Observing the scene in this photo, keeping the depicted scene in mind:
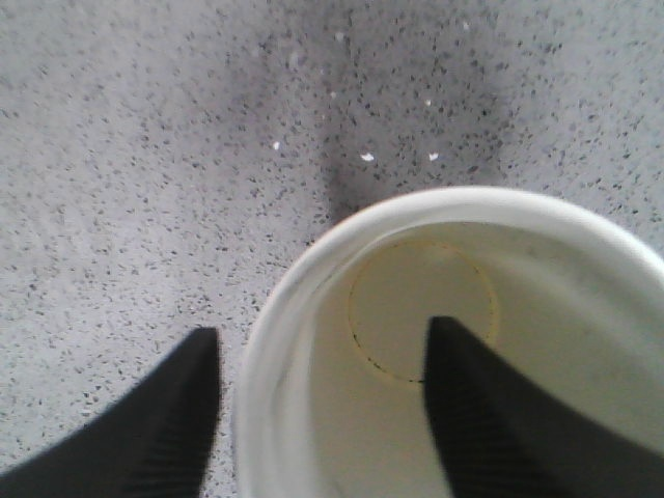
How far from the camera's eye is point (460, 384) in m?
0.106

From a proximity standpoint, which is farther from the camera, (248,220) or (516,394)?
(248,220)

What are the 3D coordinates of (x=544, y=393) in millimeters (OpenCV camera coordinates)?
(36, 27, 86)

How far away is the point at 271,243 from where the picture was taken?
0.719ft

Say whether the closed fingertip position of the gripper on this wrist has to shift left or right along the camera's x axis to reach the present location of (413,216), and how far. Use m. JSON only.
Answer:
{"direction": "right", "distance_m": 0.018}

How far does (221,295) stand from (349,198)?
69mm

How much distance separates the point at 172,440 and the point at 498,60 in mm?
186

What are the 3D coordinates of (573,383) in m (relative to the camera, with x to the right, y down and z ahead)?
(0.068, 0.043, 0.143)

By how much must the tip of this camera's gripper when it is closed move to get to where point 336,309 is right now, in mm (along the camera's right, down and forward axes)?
(5, 4, 90)

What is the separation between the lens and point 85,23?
22.8 centimetres

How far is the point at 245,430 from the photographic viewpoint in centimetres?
10.3

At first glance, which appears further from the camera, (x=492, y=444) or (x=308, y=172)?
(x=308, y=172)

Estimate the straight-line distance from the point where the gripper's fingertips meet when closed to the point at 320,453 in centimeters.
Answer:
4.7

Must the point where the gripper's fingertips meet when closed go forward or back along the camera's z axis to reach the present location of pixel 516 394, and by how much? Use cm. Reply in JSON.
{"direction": "back", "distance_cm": 3.1}

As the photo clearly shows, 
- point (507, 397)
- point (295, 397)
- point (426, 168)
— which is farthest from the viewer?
point (426, 168)

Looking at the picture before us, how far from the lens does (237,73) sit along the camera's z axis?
0.728 ft

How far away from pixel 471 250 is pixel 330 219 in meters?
0.059

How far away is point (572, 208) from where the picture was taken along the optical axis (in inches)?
3.73

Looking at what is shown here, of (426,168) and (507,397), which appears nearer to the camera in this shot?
(507,397)

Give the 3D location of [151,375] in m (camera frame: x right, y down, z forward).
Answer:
(-0.030, 0.026, 0.091)

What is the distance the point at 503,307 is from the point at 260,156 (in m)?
0.116

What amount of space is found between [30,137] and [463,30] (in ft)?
0.632

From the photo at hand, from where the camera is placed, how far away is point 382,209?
0.101m

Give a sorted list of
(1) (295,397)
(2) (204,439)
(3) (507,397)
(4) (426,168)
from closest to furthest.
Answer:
(3) (507,397), (2) (204,439), (1) (295,397), (4) (426,168)

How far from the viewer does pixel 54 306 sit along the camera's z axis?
0.229m

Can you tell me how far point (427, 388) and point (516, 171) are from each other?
109 mm

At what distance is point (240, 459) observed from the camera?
105mm
